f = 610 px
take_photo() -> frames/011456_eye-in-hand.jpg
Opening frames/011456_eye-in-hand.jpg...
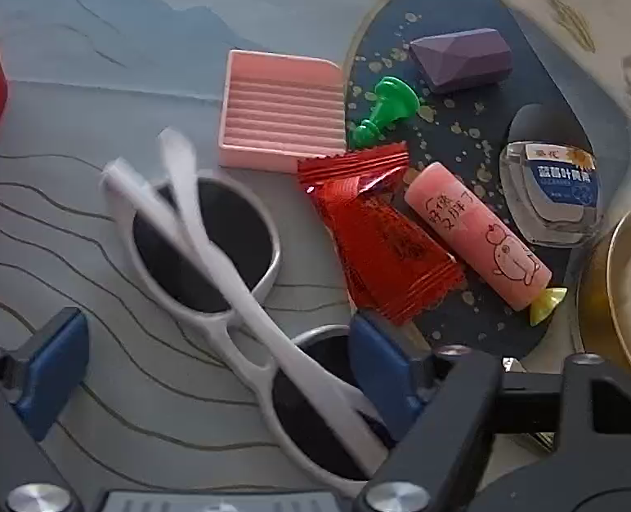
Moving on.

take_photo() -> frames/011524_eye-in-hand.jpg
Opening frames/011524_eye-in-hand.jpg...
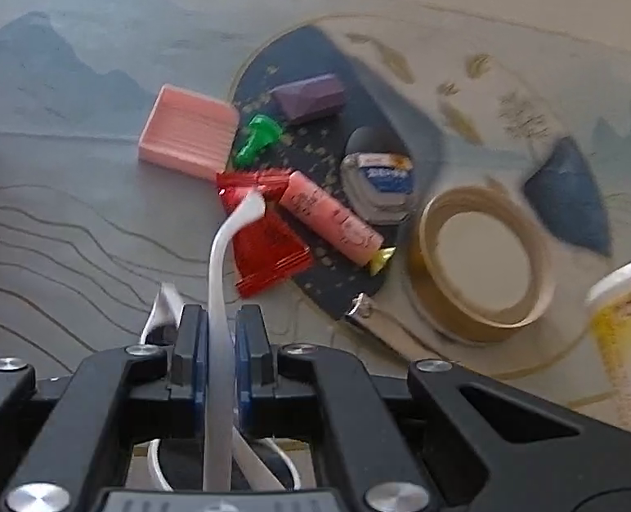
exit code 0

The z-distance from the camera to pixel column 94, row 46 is 0.300 meters.
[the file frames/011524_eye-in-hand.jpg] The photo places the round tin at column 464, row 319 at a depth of 0.269 meters.
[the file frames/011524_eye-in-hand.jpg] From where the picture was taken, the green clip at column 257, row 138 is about 0.294 meters away.
